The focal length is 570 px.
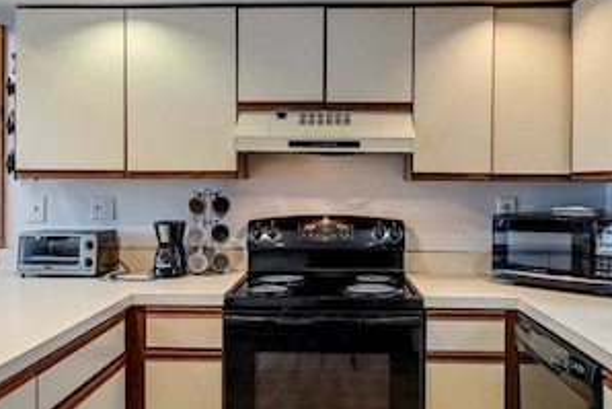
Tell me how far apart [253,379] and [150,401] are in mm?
412

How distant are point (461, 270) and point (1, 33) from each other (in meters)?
2.54

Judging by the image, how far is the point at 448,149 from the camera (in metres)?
2.46

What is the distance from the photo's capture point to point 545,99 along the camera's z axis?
7.94 feet

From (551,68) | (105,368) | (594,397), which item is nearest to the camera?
(594,397)

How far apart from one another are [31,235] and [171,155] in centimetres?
74

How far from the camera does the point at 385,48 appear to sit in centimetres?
246

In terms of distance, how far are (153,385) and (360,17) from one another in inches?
68.1

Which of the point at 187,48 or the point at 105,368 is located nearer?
the point at 105,368

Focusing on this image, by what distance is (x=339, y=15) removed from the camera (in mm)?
2464

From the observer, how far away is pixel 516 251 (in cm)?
237

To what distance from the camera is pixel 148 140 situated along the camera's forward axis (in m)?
2.53

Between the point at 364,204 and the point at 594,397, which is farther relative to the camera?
the point at 364,204

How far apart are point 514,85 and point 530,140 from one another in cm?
25

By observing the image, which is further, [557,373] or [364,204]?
[364,204]

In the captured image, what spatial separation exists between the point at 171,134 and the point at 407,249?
1234mm

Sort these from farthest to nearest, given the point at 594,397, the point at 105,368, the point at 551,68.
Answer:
1. the point at 551,68
2. the point at 105,368
3. the point at 594,397

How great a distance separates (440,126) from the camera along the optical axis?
246cm

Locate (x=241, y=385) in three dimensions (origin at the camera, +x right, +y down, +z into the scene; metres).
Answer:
(-0.24, 0.68, 2.18)

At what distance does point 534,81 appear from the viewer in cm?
242

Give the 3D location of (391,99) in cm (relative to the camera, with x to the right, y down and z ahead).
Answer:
(37, -46, 246)

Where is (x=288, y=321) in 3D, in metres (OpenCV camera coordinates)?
(-0.06, 0.44, 2.17)

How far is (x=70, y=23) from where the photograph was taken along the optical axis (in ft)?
8.32
